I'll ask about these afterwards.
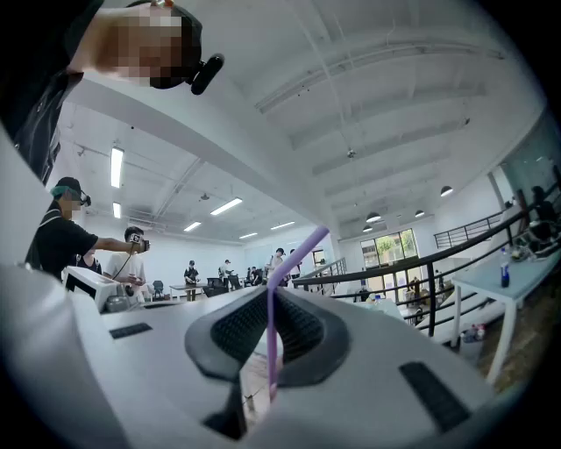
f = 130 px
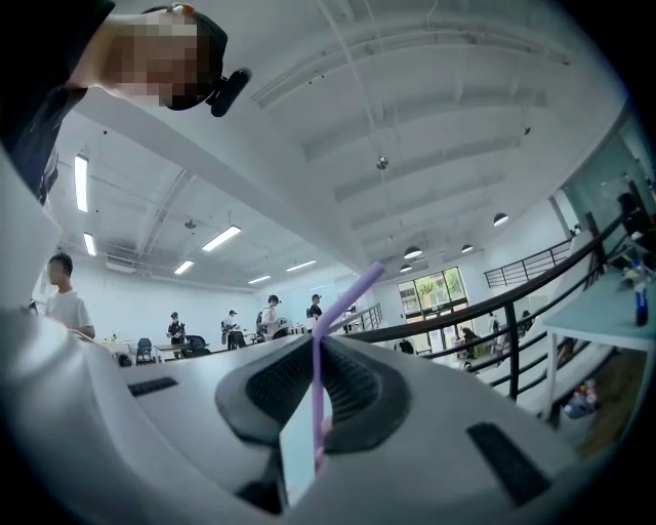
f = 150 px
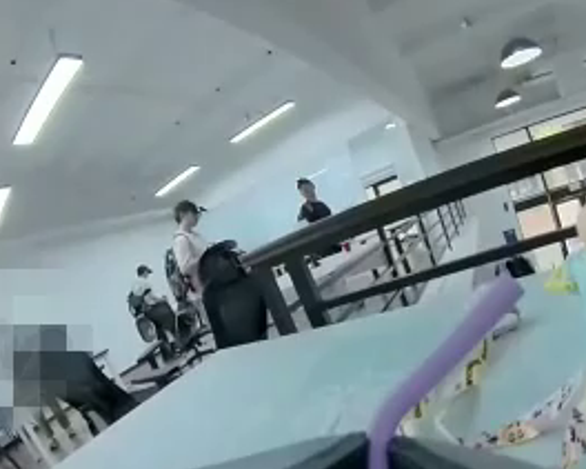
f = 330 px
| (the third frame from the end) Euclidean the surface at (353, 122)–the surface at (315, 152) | 125 cm |
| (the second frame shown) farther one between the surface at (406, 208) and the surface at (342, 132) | the surface at (406, 208) |
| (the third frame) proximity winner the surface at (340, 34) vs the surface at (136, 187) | the surface at (340, 34) |
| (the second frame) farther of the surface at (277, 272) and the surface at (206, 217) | the surface at (277, 272) |
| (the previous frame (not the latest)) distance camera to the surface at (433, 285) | 604 cm |
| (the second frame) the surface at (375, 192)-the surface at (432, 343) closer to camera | the surface at (375, 192) |
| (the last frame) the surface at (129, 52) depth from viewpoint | 369 cm |
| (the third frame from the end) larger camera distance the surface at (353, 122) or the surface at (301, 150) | the surface at (301, 150) |
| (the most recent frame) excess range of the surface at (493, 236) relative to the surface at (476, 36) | 143 cm |
